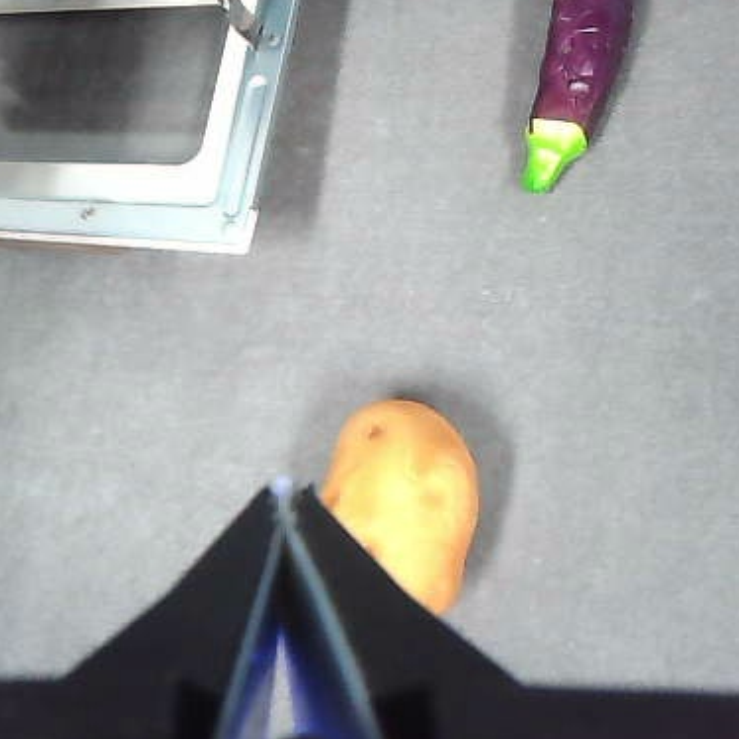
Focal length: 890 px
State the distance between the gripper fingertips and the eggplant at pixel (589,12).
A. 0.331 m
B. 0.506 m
A
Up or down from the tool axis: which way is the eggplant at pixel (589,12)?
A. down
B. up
B
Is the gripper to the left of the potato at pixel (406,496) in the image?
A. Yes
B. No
A
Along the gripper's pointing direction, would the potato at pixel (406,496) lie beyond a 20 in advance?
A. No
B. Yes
A
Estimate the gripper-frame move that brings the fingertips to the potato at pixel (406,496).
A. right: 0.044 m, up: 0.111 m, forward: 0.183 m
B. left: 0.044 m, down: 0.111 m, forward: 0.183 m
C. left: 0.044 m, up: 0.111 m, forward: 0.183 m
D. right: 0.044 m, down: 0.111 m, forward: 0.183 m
D
